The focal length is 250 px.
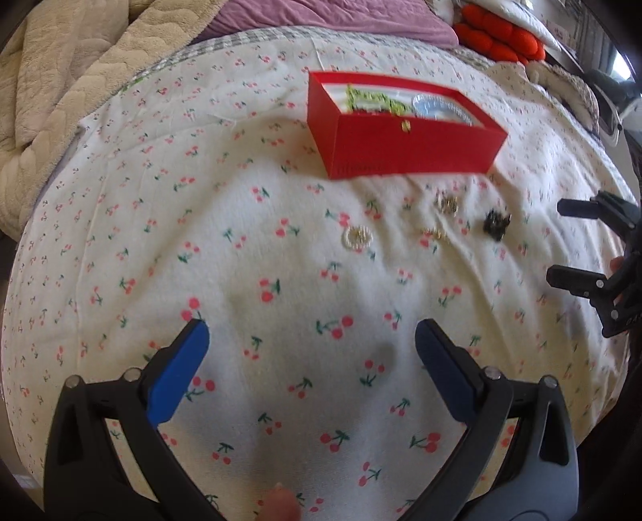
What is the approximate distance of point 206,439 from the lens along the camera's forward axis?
0.09 metres

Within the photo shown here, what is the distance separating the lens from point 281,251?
0.477ft

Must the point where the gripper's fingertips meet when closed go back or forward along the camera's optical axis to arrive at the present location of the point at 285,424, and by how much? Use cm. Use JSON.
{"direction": "back", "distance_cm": 3.4}

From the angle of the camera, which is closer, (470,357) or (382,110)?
(470,357)

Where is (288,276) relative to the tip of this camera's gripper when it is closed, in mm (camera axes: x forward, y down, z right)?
(7, -22, -12)

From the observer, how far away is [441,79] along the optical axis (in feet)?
1.06

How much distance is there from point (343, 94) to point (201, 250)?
0.17 meters

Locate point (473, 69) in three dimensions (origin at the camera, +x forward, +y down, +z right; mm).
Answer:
(342, -406, 361)

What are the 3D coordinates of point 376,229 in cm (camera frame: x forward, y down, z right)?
(15.9, -1.5, 4.3)

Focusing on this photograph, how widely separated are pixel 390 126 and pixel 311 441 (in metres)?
0.19

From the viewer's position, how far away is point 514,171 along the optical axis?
0.20 m

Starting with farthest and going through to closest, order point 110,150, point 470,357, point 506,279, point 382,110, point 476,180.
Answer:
point 110,150 > point 476,180 > point 382,110 > point 506,279 > point 470,357

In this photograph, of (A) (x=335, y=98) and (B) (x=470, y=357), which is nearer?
(B) (x=470, y=357)

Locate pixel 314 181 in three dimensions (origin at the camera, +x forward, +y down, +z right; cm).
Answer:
(17.7, -5.2, 0.3)

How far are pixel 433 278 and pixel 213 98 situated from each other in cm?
28.6

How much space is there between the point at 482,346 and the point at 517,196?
0.16m

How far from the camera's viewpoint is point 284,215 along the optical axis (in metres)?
0.16

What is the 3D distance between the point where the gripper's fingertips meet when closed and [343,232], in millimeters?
58

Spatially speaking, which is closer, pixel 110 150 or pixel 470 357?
pixel 470 357

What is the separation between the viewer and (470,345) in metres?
0.12

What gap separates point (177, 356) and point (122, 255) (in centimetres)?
11.9

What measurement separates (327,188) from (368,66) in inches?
11.66

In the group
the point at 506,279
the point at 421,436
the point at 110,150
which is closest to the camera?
the point at 421,436

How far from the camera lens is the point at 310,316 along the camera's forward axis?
0.13 meters

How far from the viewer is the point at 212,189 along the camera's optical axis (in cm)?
16.2

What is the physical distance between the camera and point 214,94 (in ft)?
0.77

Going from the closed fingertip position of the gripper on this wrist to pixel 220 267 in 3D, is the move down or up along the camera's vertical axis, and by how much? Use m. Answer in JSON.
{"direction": "up", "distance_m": 0.026}
